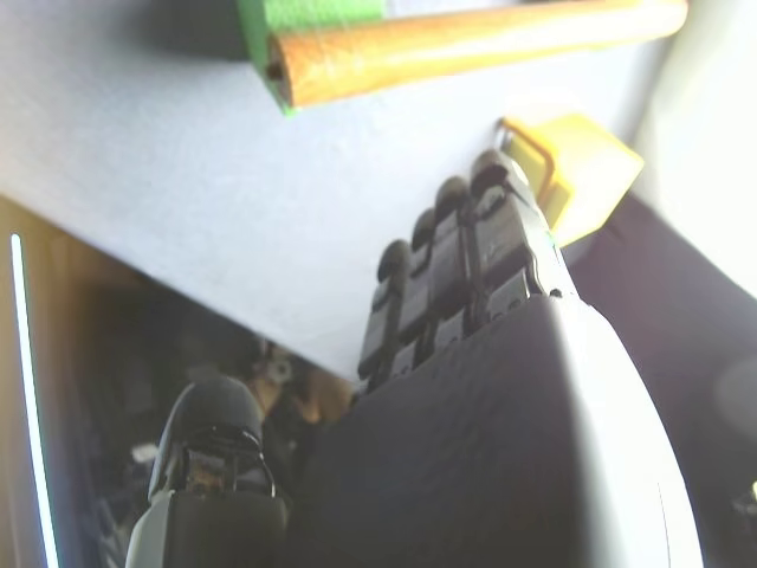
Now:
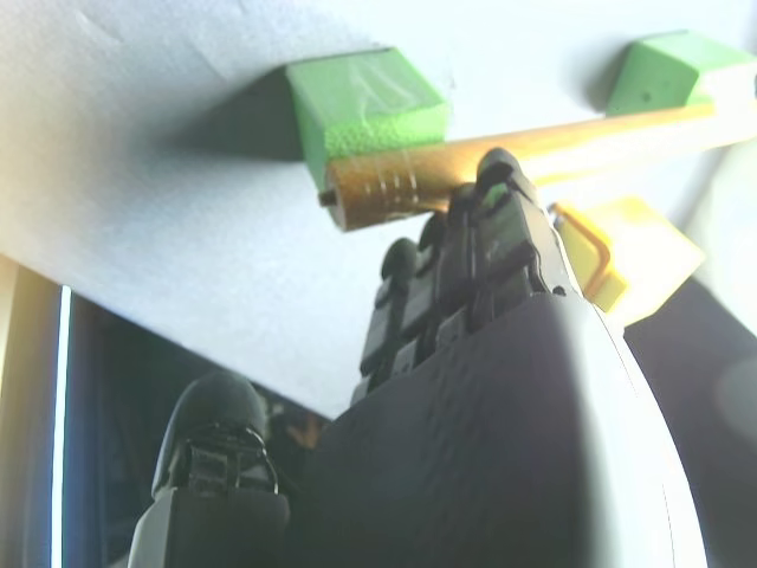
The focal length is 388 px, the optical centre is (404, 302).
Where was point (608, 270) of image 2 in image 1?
[554, 179]
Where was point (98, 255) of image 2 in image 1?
[50, 166]
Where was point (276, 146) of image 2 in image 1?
[219, 43]
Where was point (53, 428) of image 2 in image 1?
[23, 379]
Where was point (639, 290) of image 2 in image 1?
[584, 199]
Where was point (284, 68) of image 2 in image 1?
out of view
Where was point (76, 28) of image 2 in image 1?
out of view
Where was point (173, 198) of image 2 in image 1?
[120, 102]
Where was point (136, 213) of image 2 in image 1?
[84, 119]
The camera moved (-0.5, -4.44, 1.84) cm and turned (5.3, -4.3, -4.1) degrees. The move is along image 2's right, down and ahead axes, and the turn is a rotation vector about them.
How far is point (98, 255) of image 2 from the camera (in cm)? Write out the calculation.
In image 1: (50, 166)
Lens distortion: small
Without the rotation = (50, 166) rotated by (-5.3, 4.3, 4.1) degrees = (117, 190)
Disparity in y = 190 − 255 = -65 px
Pixels from centre = 190 − 302 = -112 px
Depth = (focal length × move down − pixels from centre × move ahead) ÷ disparity = (388 × (-4.44) − (-112) × 1.84) ÷ (-65) = (-1722.72 − (-206.08)) ÷ (-65) = -1516.64 ÷ (-65) = 23.3 cm
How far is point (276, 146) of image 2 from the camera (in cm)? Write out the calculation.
In image 1: (219, 43)
Lens distortion: small
Without the rotation = (219, 43) rotated by (-5.3, 4.3, 4.1) degrees = (278, 88)
Disparity in y = 88 − 146 = -58 px
Pixels from centre = 88 − 302 = -214 px
Depth = (focal length × move down − pixels from centre × move ahead) ÷ disparity = (388 × (-4.44) − (-214) × 1.84) ÷ (-58) = (-1722.72 − (-393.76)) ÷ (-58) = -1328.96 ÷ (-58) = 22.9 cm
